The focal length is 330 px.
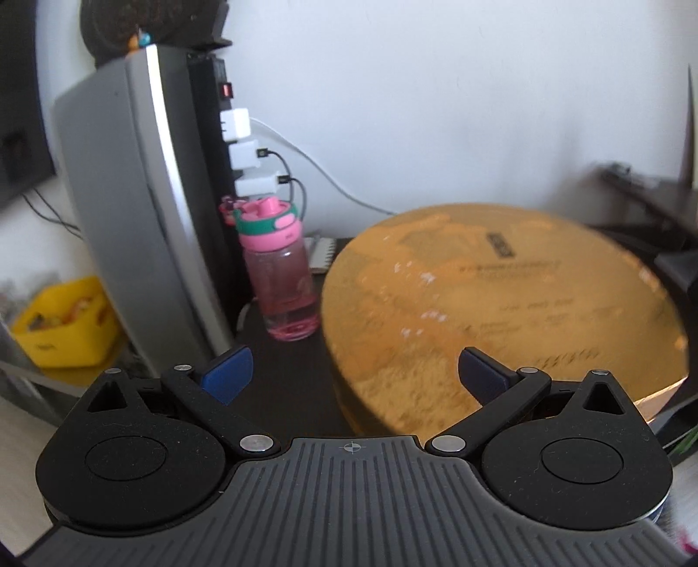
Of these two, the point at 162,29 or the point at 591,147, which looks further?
the point at 591,147

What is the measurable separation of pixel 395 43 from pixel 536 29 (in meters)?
0.27

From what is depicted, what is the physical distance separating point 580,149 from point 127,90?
77.8cm

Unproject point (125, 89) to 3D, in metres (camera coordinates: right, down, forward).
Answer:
(-0.296, -0.239, 0.287)

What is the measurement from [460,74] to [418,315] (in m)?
0.44

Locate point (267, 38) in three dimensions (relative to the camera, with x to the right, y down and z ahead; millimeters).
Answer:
(-150, -399, 427)

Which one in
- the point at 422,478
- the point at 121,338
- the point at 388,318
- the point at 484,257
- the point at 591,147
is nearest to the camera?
the point at 422,478

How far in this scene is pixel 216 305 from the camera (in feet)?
1.58

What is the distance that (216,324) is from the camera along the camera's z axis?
0.49m

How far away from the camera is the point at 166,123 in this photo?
0.34 metres

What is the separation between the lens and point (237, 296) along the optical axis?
20.97 inches

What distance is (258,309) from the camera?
458 millimetres

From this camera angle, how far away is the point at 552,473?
46 millimetres

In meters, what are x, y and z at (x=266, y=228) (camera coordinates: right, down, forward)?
(-0.092, -0.048, 0.319)

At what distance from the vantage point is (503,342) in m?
0.23

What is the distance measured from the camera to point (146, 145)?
1.110 ft

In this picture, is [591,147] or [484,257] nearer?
[484,257]

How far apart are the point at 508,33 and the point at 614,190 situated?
41.2 cm

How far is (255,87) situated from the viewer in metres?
0.47

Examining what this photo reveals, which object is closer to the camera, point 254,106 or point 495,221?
point 495,221

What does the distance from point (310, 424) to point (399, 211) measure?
42.3cm

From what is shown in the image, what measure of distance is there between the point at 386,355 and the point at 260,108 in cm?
47.4

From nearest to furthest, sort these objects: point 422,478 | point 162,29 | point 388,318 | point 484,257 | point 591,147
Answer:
point 422,478, point 388,318, point 484,257, point 162,29, point 591,147
